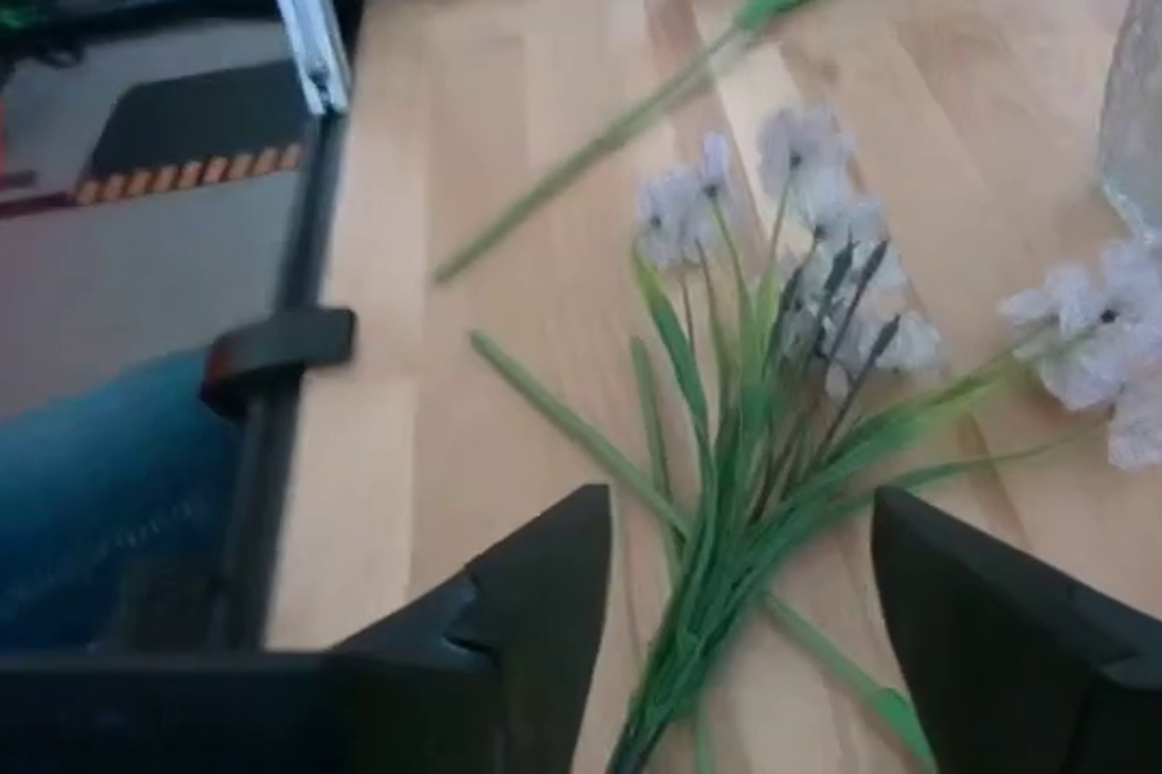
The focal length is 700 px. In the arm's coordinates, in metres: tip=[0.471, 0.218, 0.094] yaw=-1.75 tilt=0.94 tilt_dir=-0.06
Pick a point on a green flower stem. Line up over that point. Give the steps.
Green flower stem: pixel (622, 127)
Going straight down, the gripper lands at: (780, 651)
Gap right in the image ~ -0.054 m
Gap up in the image ~ 0.231 m
Image right, in the arm's axes = (cos(yaw), sin(yaw)) = (cos(-1.75), sin(-1.75)) = (-0.178, -0.984)
Image up, in the arm's axes = (-sin(yaw), cos(yaw)) = (0.984, -0.178)
Move = gap right * image right + gap up * image up = -0.054 * (-0.178, -0.984) + 0.231 * (0.984, -0.178) = (0.237, 0.012) m
New position = tip + move = (0.471, 0.218) + (0.237, 0.012) = (0.708, 0.230) m
Distance to move = sqrt(0.237**2 + 0.012**2) = 0.237 m
Lined up already (within 0.02 m)? 0.237 >= 0.02, so no
